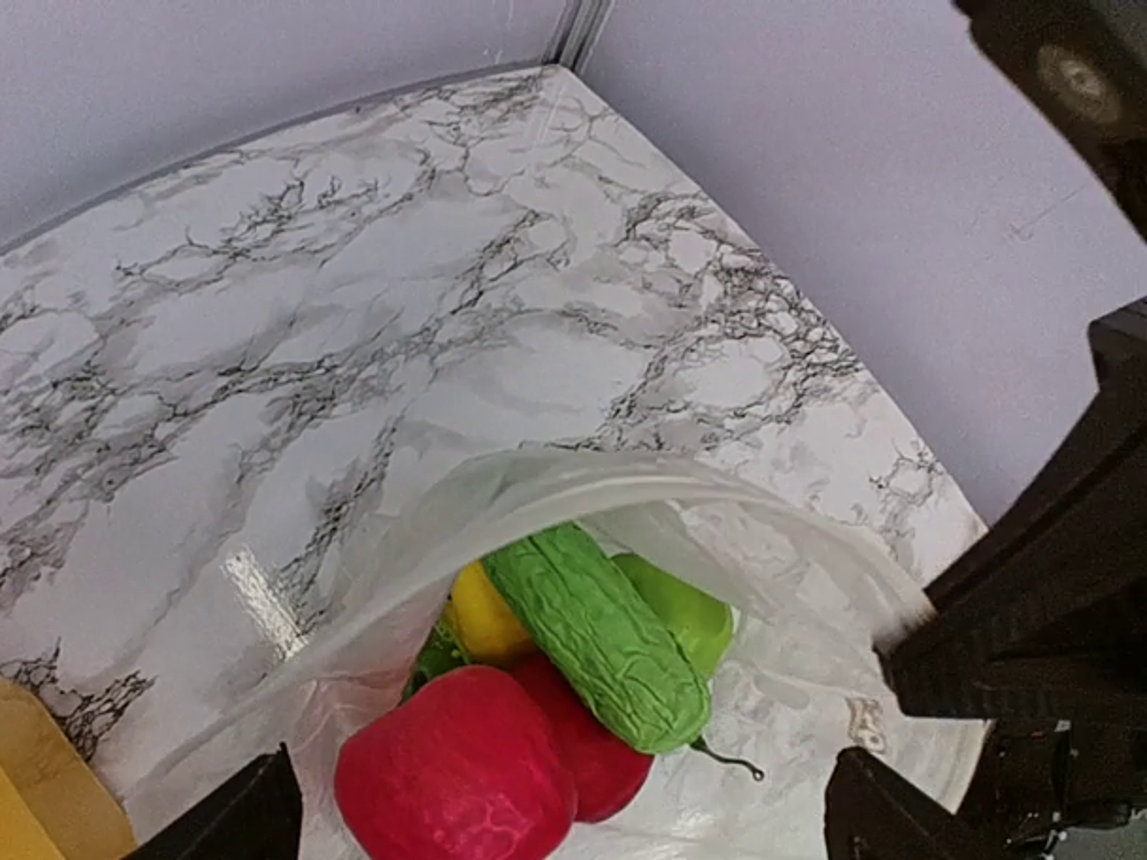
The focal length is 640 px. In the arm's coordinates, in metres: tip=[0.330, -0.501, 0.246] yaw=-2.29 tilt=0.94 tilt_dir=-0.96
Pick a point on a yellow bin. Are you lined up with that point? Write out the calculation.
Yellow bin: pixel (59, 830)
Spot straight below the gripper: (473, 783)
Gap right in the image ≈ -0.136 m
Gap up in the image ≈ -0.036 m
Image right, in the arm's axes = (cos(yaw), sin(yaw)) = (cos(-2.29), sin(-2.29)) = (-0.659, -0.752)
Image up, in the arm's axes = (-sin(yaw), cos(yaw)) = (0.752, -0.659)
Move = gap right × image right + gap up × image up = -0.136 × (-0.659, -0.752) + (-0.036) × (0.752, -0.659) = (0.063, 0.126) m
Target = tip + move = (0.330, -0.501) + (0.063, 0.126) = (0.393, -0.375) m
Length of the move = √(0.063² + 0.126²) = 0.141 m
Lined up (within 0.02 m)? 0.141 ≥ 0.02, so no
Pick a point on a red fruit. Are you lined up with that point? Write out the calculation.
Red fruit: pixel (453, 791)
Spot straight below the gripper: (473, 783)
Gap right in the image ≈ -0.004 m
Gap up in the image ≈ -0.003 m
Image right, in the arm's axes = (cos(yaw), sin(yaw)) = (cos(-2.29), sin(-2.29)) = (-0.659, -0.752)
Image up, in the arm's axes = (-sin(yaw), cos(yaw)) = (0.752, -0.659)
Move = gap right × image right + gap up × image up = -0.004 × (-0.659, -0.752) + (-0.003) × (0.752, -0.659) = (0.000, 0.005) m
Target = tip + move = (0.330, -0.501) + (0.000, 0.005) = (0.330, -0.496) m
Length of the move = √(0.000² + 0.005²) = 0.005 m
Lined up (within 0.02 m)? 0.005 < 0.02, so yes
